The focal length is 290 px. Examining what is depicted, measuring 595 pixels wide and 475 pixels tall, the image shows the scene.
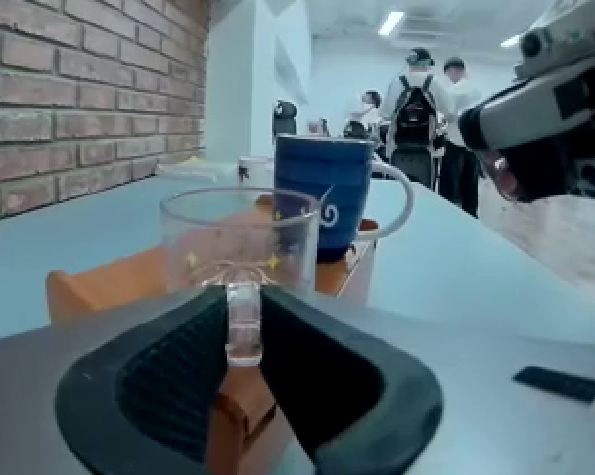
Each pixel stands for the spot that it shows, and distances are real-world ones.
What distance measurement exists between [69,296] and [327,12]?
5.471m

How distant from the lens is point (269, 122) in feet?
4.274

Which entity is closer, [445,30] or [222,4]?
[222,4]

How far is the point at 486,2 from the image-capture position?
3.276m

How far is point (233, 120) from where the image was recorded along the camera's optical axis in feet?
3.379

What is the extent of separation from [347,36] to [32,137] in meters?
5.118

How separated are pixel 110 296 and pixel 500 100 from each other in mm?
235

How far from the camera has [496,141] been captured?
152 mm

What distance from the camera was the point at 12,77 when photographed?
0.866 feet

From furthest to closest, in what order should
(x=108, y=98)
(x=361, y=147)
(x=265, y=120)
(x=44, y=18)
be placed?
(x=265, y=120), (x=108, y=98), (x=44, y=18), (x=361, y=147)

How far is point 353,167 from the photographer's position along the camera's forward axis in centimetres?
19.5

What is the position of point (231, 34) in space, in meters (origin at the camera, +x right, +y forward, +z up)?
(-0.225, 0.909, 0.755)

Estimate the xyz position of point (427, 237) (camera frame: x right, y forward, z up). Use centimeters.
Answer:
(23.0, 53.1, -0.7)

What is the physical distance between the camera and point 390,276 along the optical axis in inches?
15.14

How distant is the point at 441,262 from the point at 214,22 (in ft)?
3.572

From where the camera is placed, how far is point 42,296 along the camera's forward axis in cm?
22.4

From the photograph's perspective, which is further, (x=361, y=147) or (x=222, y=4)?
(x=222, y=4)

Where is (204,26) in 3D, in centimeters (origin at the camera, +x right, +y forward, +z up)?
(-32.3, 85.7, 76.7)

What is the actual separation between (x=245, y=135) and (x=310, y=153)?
939mm

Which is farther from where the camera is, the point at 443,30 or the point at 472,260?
the point at 443,30

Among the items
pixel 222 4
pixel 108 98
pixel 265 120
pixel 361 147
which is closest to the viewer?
pixel 361 147

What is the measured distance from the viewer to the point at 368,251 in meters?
0.266

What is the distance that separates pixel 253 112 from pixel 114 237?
82.4 centimetres
